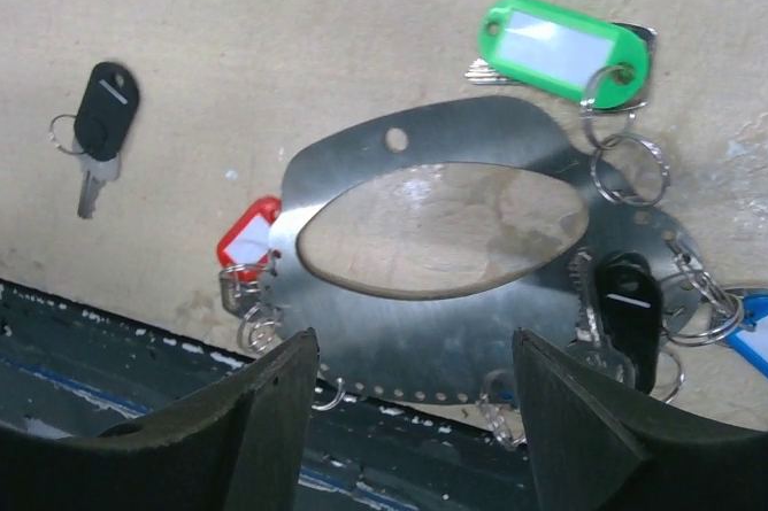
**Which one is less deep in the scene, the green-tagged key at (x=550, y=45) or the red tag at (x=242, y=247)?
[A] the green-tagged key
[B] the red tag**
A

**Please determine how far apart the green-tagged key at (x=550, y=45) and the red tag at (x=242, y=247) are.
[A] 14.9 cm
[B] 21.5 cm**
A

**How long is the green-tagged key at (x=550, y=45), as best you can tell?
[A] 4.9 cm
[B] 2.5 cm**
A

